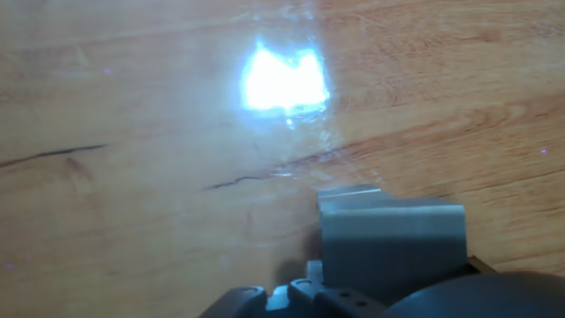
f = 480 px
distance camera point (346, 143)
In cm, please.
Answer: 48.8
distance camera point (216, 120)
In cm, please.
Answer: 49.1
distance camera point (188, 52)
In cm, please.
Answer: 48.9
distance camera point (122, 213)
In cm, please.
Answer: 49.6
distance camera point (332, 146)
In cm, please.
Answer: 48.8
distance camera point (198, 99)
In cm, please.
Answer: 49.0
